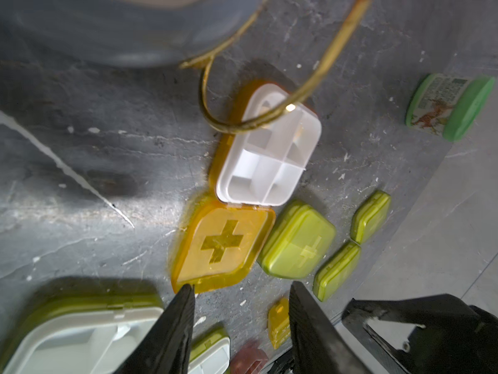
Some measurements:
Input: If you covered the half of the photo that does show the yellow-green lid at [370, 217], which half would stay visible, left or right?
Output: Left
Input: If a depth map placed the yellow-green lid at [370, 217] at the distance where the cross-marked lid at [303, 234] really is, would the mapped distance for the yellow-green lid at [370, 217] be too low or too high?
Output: Too low
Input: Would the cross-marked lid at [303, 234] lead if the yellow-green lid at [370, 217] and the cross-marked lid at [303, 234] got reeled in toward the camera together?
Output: Yes
